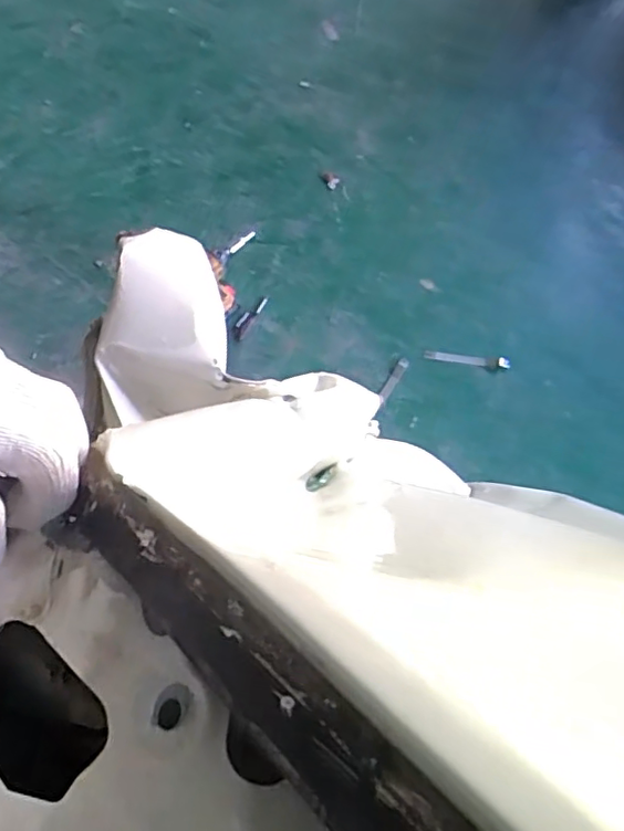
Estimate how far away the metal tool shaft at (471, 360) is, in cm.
174.6
